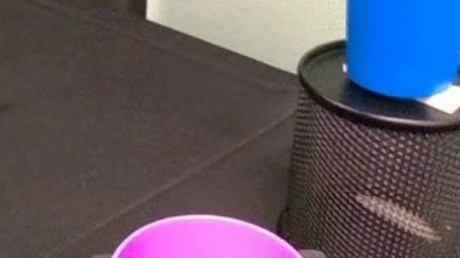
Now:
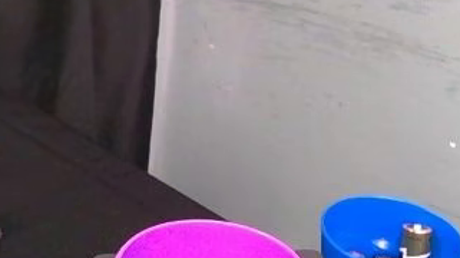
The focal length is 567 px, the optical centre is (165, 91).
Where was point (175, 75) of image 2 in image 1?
out of view
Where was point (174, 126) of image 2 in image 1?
[169, 7]
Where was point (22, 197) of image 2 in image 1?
[6, 37]
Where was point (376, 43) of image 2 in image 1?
out of view
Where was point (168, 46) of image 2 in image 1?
out of view
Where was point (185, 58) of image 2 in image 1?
out of view
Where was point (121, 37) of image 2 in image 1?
out of view
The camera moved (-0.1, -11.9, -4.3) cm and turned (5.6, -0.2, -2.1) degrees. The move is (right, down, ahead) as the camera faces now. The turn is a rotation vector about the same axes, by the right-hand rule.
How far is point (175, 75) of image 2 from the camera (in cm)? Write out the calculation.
Match in image 1: out of view, so can't triangulate
Estimated depth ≈ 104.1 cm
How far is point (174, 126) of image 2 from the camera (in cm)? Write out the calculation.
Match in image 1: (169, 7)
Lens distortion: small
Without the rotation = (169, 7) rotated by (-5.6, 0.2, 2.1) degrees = (173, 63)
Parallax in y = 63 - 126 = -63 px
Pixels from centre = 63 - 91 = -28 px
Depth = (focal length × move down - pixels from centre × move ahead) / parallax = (567 × (-11.9) - (-28) × (-4.3)) / (-63) = (-6747.3 - 120.4) / (-63) = -6867.7 / (-63) = 109.0 cm
